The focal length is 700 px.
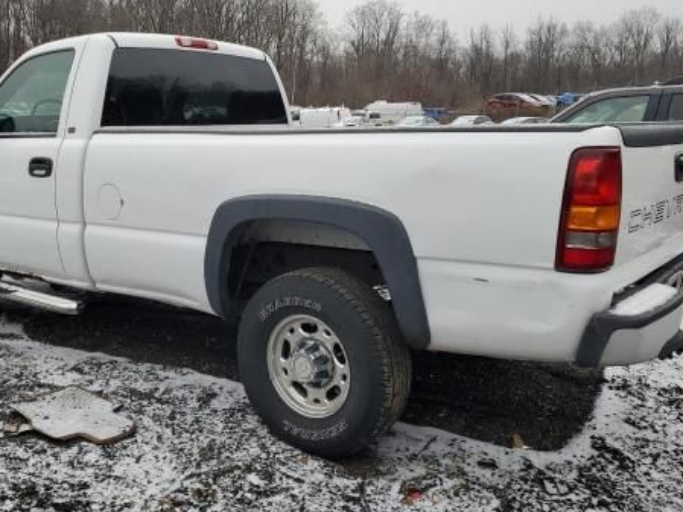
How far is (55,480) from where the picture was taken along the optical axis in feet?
9.60

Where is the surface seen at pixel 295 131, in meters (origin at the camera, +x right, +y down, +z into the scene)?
(-0.21, -0.56, 3.16)

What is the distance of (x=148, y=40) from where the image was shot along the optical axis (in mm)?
4270

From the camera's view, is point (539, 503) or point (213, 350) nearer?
point (539, 503)

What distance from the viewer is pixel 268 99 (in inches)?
200

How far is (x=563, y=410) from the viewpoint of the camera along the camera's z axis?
12.8 ft

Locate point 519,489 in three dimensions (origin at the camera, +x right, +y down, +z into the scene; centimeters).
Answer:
(74, 99, 307)

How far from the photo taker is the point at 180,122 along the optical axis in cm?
444

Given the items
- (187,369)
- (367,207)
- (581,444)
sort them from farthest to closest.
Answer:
(187,369) > (581,444) > (367,207)

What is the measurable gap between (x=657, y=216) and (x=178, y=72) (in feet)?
9.58

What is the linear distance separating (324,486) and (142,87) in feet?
8.58

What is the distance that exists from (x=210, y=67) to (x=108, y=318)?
6.88ft

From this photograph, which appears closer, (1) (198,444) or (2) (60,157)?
(1) (198,444)

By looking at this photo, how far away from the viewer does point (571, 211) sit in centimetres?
256

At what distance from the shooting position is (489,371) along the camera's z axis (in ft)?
14.4

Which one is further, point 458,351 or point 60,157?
point 60,157

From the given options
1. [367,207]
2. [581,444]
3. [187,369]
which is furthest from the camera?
[187,369]

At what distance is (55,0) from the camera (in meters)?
75.1

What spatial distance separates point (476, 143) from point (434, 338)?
802 millimetres

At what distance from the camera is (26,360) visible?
437cm

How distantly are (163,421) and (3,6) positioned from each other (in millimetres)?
85008

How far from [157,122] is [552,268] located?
269 cm

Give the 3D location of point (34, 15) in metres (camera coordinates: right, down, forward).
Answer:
(-34.40, -26.94, 75.73)
